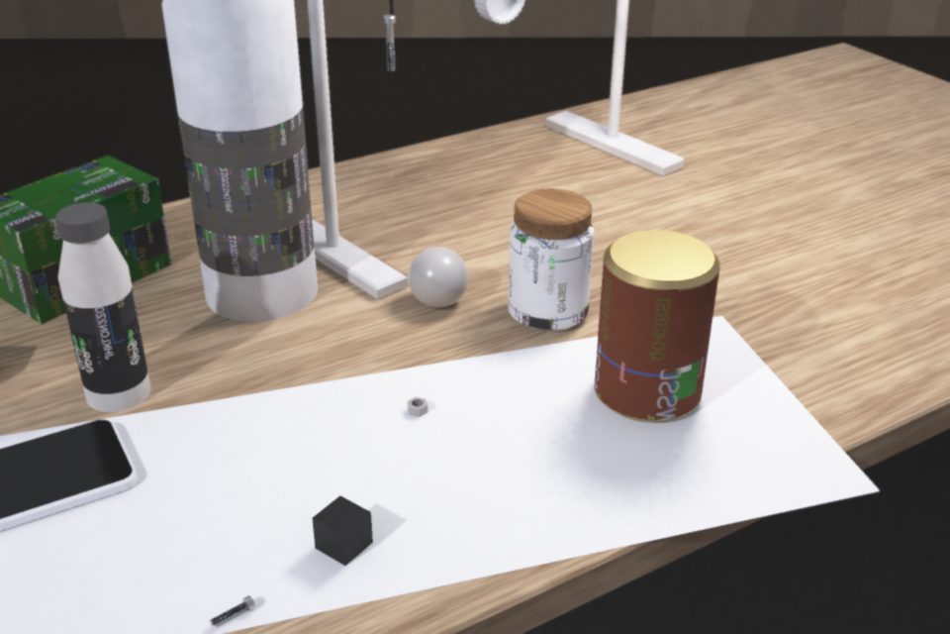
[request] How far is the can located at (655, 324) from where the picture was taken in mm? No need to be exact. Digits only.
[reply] 696
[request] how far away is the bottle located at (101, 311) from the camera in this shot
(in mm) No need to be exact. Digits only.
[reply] 709
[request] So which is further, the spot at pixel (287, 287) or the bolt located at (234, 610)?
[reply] spot at pixel (287, 287)
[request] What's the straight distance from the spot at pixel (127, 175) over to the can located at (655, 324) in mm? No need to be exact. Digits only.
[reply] 444
